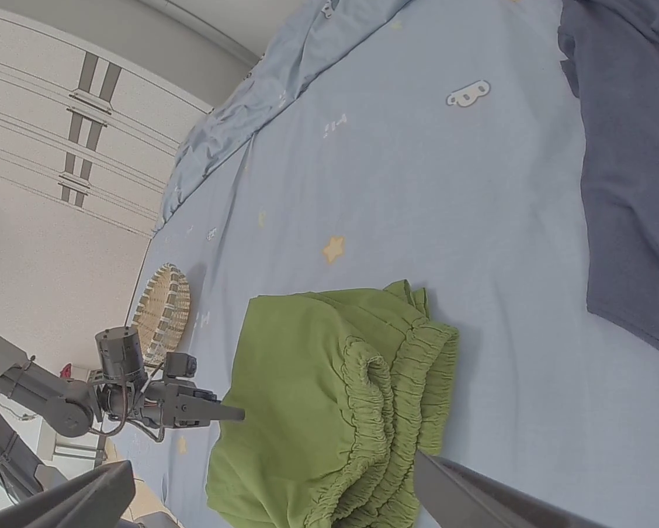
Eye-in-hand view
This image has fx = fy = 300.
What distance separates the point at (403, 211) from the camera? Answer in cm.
32.3 cm
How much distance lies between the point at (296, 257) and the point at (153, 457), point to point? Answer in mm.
522 mm
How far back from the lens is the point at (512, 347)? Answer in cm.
19.9 cm
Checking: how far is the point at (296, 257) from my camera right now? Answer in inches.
16.5 in
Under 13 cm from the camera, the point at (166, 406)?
nope
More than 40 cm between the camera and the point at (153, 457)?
yep
